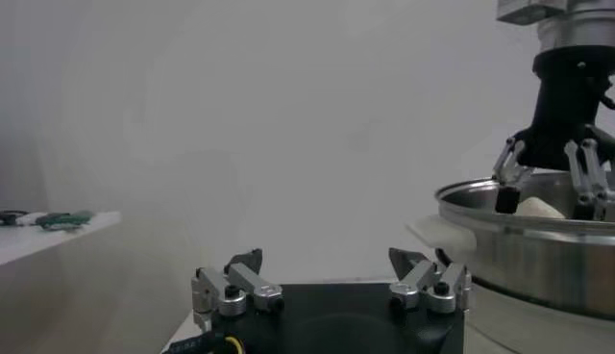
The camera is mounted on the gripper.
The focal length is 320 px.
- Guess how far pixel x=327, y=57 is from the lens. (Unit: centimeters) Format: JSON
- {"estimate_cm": 62.2}
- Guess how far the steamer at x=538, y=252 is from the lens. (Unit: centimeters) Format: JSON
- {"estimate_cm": 24.7}
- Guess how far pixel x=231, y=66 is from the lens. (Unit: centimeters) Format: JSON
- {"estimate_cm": 62.8}
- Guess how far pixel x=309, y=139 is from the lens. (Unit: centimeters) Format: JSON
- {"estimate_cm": 64.5}
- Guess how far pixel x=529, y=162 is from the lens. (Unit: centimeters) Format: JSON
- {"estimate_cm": 32.9}
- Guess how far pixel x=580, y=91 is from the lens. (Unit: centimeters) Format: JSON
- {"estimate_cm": 28.8}
